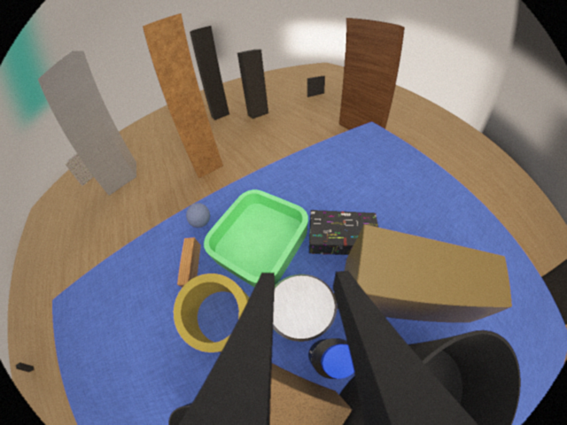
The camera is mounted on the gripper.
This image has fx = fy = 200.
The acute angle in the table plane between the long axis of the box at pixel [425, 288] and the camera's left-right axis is 18 degrees.
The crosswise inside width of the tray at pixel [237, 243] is 11 centimeters.
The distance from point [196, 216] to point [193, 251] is 6 centimeters.
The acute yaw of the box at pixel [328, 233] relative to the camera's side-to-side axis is 6 degrees.
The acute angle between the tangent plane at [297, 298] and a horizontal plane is 0 degrees.
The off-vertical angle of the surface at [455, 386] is 90 degrees.
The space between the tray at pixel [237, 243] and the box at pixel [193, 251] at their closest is 2 centimeters.
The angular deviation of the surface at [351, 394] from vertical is 1 degree.
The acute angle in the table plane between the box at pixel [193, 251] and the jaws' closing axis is 85 degrees.
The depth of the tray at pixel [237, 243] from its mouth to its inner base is 3 centimeters.
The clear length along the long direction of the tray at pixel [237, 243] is 12 centimeters.
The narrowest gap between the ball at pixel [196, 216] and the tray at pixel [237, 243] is 3 centimeters.
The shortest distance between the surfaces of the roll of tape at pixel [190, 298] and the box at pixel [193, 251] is 1 centimeter.
